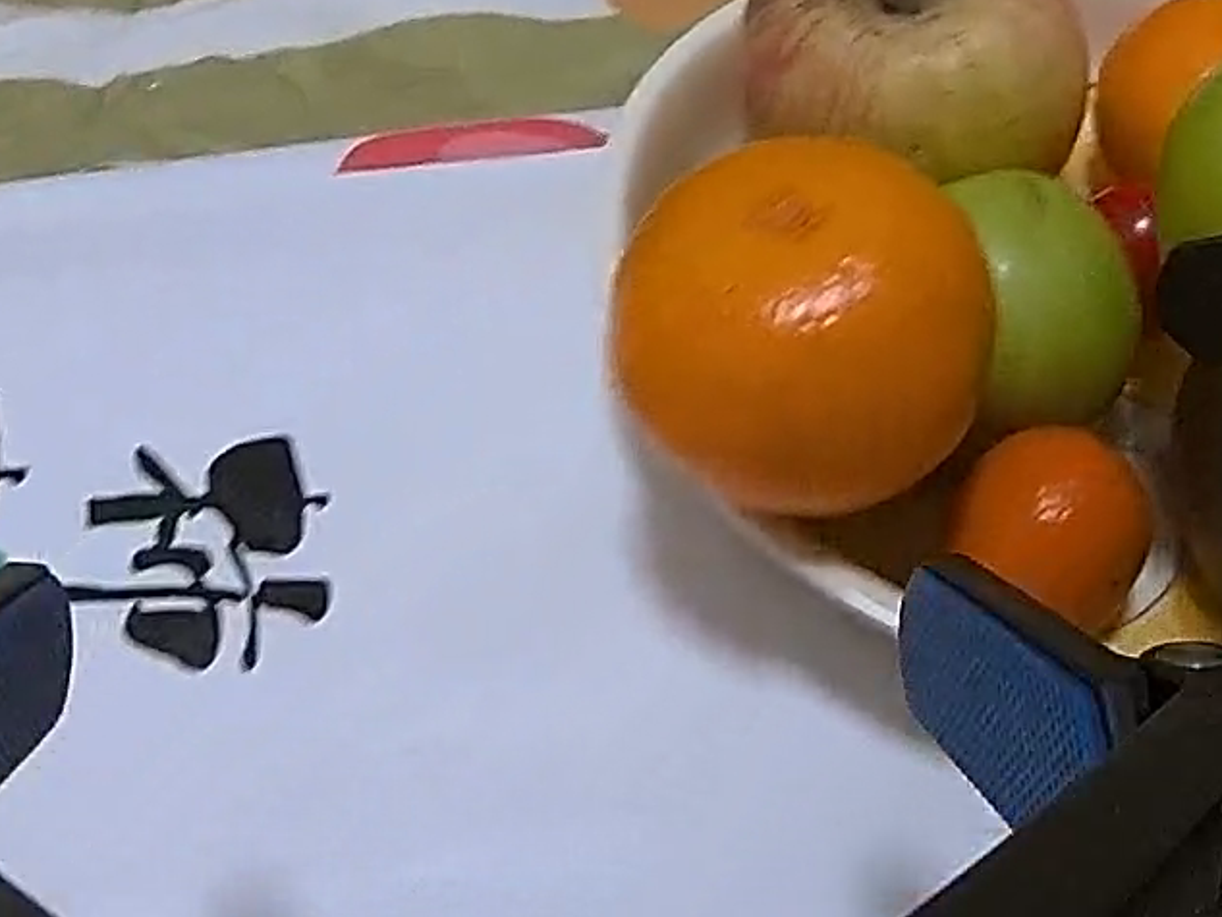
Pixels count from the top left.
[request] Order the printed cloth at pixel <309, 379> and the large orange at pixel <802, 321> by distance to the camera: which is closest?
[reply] the large orange
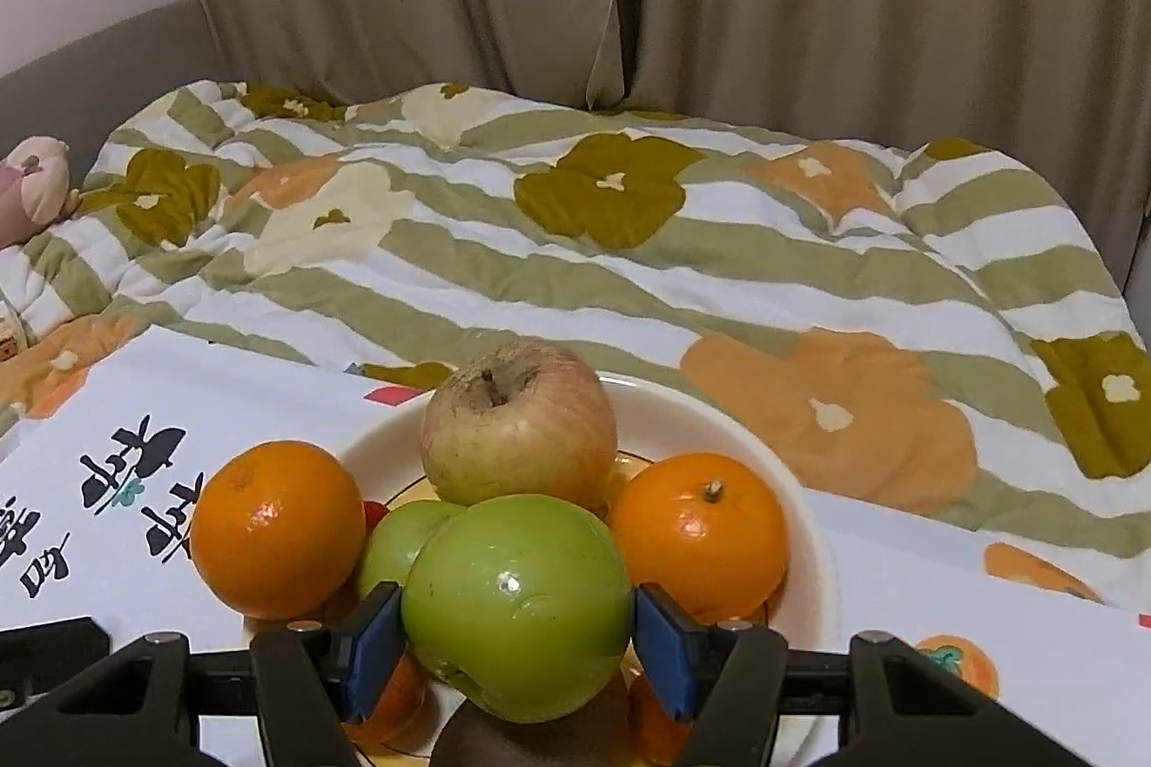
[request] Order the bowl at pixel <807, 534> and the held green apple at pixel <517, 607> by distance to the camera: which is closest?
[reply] the held green apple
